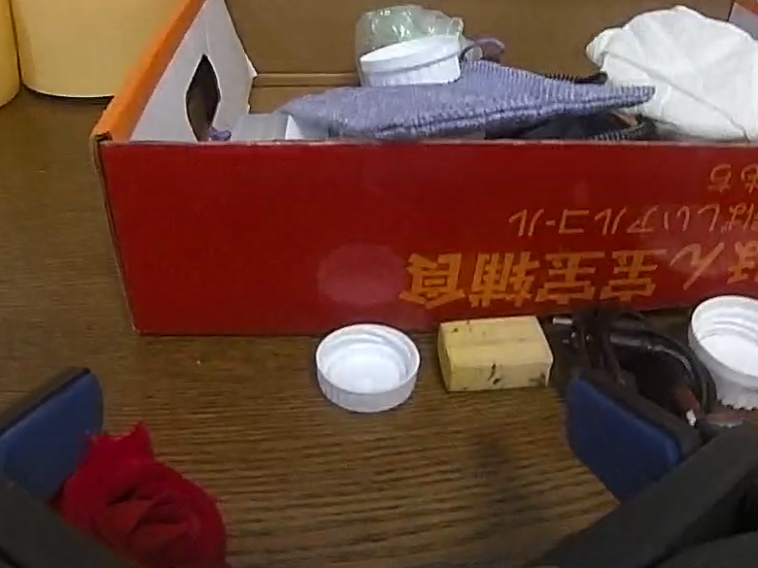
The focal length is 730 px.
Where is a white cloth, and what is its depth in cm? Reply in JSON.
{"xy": [710, 86], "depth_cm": 25.6}
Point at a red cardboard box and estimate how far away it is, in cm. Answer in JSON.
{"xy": [534, 230], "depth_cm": 20.9}
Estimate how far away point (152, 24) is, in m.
0.398
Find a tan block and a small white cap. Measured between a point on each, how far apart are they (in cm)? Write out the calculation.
Tan block: at (494, 353), depth ≈ 20.6 cm
Small white cap: at (366, 370), depth ≈ 20.5 cm
Offset in the image plane ≈ 3.8 cm
Depth offset = 20.6 - 20.5 = 0.1 cm
Total distance = √(offset in the image plane² + depth offset²) = √(3.8² + 0.1²) = 3.8 cm
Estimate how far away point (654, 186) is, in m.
0.201
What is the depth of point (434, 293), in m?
0.220
